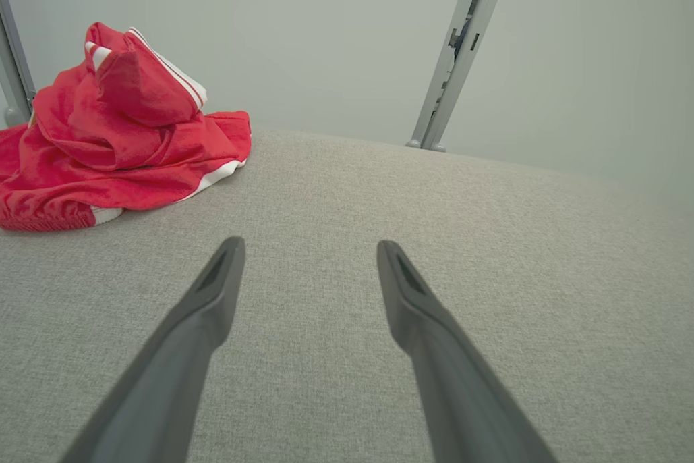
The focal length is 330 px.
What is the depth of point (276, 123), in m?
0.846
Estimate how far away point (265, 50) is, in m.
0.748
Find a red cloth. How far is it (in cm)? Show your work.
Position in the image: (119, 147)
Edge pixels: (41, 230), (185, 75)
Size in pixels = √((185 - 41)² + (230 - 75)²) = 212 px
Real size ≈ 18.1 cm
Distance from the camera = focal length × real size / size in pixels = 330 × 18.1 / 212 = 28.2 cm
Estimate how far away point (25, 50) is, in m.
0.751
